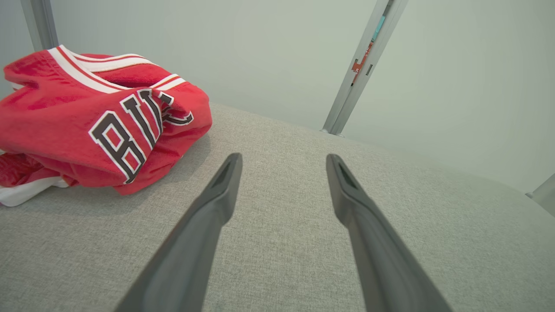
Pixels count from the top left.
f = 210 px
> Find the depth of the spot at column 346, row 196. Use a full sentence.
The spot at column 346, row 196 sits 3.1 in from the camera.
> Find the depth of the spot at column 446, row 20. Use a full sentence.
The spot at column 446, row 20 sits 22.8 in from the camera.
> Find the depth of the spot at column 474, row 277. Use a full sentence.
The spot at column 474, row 277 sits 9.6 in from the camera.
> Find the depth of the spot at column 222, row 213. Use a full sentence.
The spot at column 222, row 213 sits 3.1 in from the camera.
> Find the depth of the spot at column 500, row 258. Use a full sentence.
The spot at column 500, row 258 sits 11.0 in from the camera.
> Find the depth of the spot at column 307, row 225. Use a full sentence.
The spot at column 307, row 225 sits 9.6 in from the camera.
